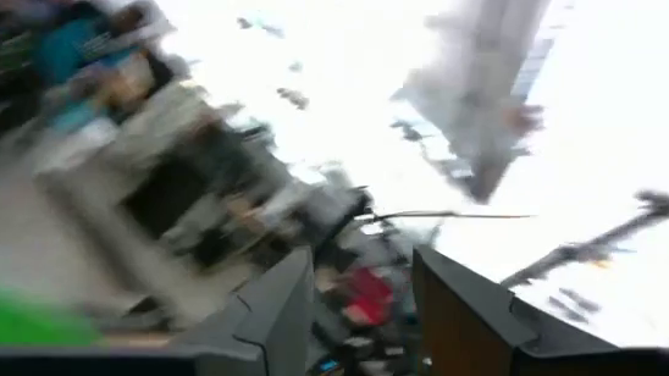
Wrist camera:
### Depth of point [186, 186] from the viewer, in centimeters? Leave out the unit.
381.8

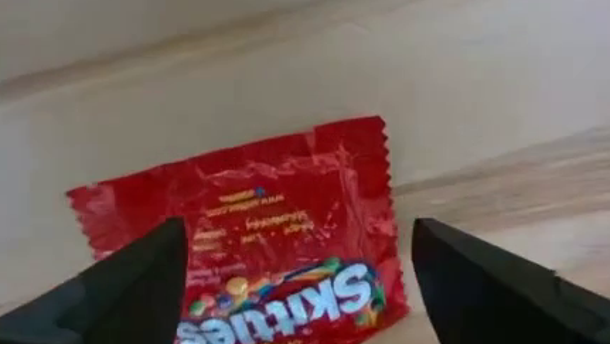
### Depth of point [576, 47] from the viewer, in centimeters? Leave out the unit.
12.7

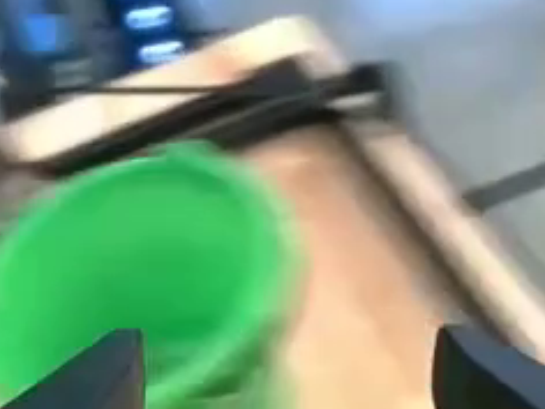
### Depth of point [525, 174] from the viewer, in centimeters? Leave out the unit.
175.4

